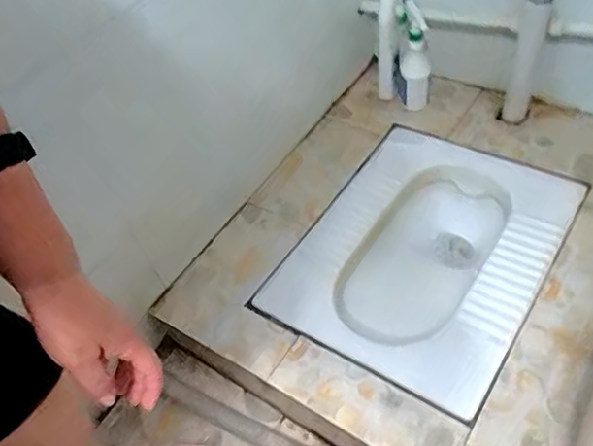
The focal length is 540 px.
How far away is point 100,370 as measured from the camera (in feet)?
1.310

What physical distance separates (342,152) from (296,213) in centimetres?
18.8

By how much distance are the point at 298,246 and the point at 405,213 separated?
280 mm

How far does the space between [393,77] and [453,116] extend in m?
0.161

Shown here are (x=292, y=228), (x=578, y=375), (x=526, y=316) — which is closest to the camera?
(x=578, y=375)

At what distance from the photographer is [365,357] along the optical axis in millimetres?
842

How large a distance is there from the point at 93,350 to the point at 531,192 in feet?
2.914

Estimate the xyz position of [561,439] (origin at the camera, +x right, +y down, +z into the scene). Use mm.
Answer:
(358, 292, 718)

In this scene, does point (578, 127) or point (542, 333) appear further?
point (578, 127)

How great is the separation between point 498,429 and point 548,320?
7.82 inches

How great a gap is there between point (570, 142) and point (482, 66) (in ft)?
0.835

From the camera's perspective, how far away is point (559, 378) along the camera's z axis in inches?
29.96

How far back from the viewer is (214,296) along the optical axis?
94.7 centimetres

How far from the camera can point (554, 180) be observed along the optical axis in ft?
3.314

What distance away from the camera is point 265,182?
1117 mm

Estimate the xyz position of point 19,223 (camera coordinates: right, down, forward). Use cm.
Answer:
(-19.0, 0.0, 37.6)

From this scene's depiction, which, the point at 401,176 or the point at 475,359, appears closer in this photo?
the point at 475,359

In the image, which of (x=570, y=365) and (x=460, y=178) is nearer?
(x=570, y=365)

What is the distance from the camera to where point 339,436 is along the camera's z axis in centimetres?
84.8

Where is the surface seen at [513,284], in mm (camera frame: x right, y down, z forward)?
(361, 102, 891)

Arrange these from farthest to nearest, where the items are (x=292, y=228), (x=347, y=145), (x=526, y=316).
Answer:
(x=347, y=145)
(x=292, y=228)
(x=526, y=316)

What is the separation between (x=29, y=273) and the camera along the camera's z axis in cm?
37.3

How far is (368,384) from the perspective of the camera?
812 millimetres
